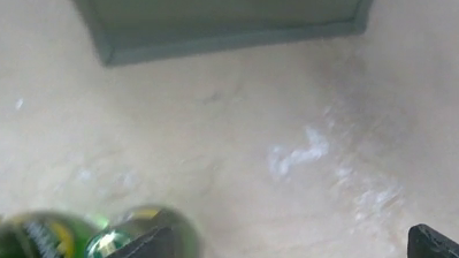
Question: How far do I shift left or right to line up with the Perrier bottle seen at column 18, row 253? No need to be exact.
Answer: 14 cm left

Question: Along the approach direction, how far must the gripper still advance to reach the Perrier bottle seen at column 18, row 253? No need to be exact.
Answer: 4 cm

